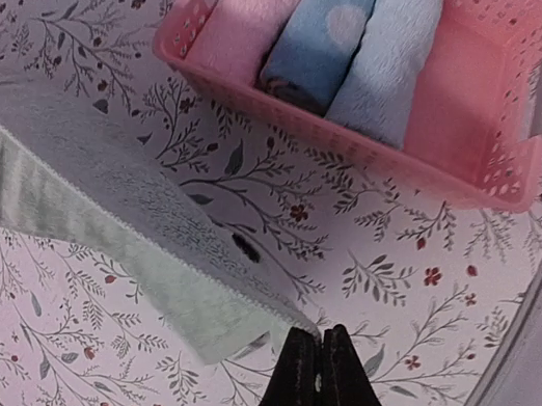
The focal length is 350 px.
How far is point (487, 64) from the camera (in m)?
0.326
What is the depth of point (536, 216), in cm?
29.9
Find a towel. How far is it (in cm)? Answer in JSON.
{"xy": [371, 105], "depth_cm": 24.3}
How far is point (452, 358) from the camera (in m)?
0.266
